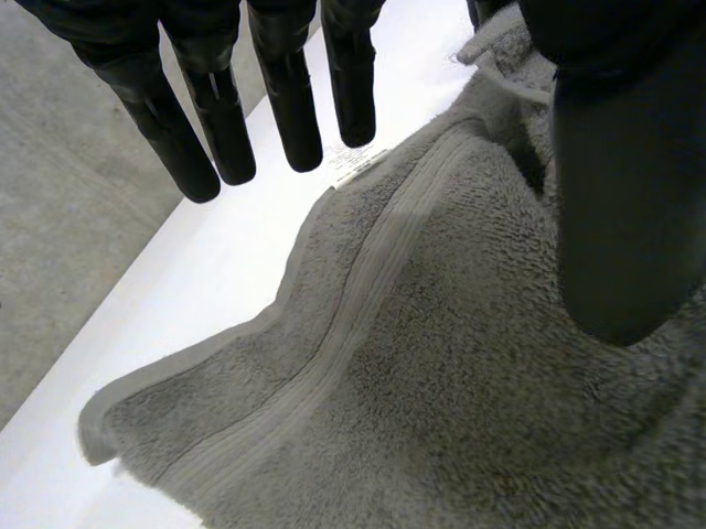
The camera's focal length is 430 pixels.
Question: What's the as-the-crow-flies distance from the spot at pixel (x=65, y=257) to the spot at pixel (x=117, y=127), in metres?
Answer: About 0.205 m.

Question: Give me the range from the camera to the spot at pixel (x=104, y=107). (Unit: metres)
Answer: About 0.625 m.

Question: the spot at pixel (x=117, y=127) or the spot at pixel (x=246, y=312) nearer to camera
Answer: The spot at pixel (x=246, y=312).

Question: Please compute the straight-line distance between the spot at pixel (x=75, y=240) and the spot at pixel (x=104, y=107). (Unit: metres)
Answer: About 0.199 m.

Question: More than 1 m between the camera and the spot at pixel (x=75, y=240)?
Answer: No.

